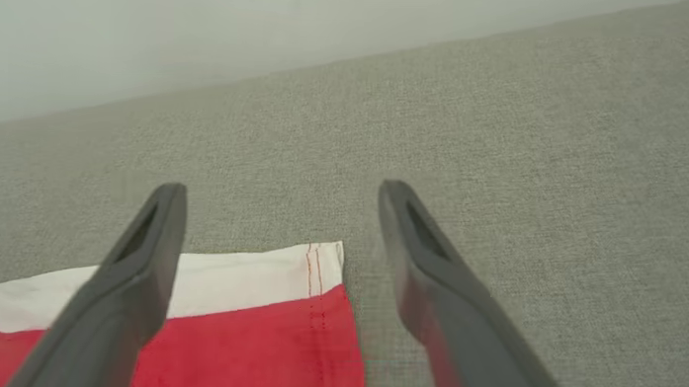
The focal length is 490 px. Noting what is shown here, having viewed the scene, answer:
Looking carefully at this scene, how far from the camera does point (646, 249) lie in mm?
227

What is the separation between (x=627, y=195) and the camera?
0.814ft

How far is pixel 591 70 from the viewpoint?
0.32m

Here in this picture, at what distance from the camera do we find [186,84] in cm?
58.3

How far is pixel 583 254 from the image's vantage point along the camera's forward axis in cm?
23.0

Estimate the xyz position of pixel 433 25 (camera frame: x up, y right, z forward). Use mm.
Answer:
(184, 97, 524)

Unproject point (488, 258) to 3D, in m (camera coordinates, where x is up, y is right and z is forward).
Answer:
(-0.030, 0.066, 0.236)

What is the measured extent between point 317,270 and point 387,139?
0.351 feet

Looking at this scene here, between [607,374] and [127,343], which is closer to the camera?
[127,343]

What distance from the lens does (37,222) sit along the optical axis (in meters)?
0.31

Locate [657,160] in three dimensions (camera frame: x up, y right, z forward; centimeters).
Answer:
(1.7, 16.0, 26.0)

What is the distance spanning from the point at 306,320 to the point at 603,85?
234 millimetres

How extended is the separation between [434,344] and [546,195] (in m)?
0.20

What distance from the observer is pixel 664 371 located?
19.4cm

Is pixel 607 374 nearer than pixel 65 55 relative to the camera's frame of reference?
Yes

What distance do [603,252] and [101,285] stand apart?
218 millimetres

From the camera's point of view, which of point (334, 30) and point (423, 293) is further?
point (334, 30)

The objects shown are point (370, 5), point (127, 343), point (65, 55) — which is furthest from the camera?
point (65, 55)

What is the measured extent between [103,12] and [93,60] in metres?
0.07

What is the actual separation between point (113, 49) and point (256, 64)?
17.6 centimetres

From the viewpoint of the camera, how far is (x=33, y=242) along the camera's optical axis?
0.982 feet

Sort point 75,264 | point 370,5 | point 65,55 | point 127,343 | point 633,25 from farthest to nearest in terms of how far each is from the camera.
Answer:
point 65,55
point 370,5
point 633,25
point 75,264
point 127,343

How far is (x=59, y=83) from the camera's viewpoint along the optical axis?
58.6cm
